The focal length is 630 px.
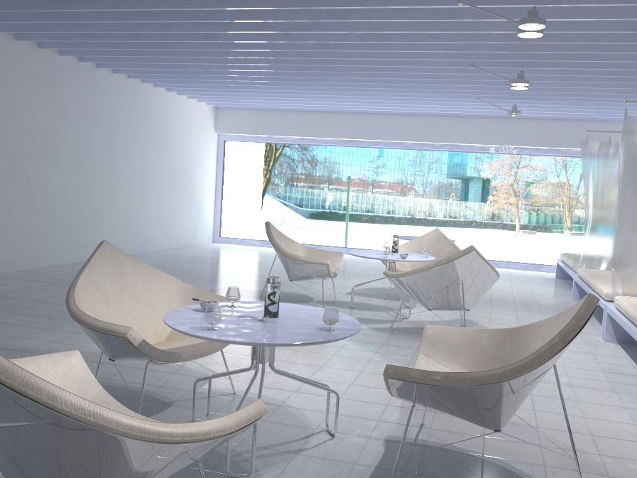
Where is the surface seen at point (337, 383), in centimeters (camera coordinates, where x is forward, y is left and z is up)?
(358, -11, -83)

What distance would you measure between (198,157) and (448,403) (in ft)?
30.2

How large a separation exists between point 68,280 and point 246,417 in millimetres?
5355

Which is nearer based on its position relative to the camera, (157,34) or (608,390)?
(608,390)

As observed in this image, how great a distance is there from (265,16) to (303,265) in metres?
2.16

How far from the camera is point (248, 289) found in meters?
6.68

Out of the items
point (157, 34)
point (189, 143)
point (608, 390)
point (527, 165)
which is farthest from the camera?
point (527, 165)

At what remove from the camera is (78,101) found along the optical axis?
25.5 ft

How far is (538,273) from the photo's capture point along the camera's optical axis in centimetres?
1000

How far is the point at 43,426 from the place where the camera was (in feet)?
4.77

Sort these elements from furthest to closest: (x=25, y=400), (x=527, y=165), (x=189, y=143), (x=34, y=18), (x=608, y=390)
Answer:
(x=527, y=165), (x=189, y=143), (x=34, y=18), (x=608, y=390), (x=25, y=400)

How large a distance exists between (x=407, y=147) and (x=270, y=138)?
2466 mm

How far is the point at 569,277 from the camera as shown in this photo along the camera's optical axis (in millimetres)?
9344

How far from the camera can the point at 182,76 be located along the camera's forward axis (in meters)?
8.50

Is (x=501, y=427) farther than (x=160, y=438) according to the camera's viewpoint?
Yes

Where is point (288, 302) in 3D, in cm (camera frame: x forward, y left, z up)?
(608, 29, -61)

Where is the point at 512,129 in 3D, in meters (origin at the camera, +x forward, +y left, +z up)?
(10.07, -3.12, 1.76)

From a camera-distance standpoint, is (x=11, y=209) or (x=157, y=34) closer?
(x=157, y=34)

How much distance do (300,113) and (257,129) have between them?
845mm

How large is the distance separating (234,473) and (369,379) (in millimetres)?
1448

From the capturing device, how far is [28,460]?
1.57 meters

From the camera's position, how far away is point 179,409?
304cm

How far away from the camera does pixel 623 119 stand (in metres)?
9.59
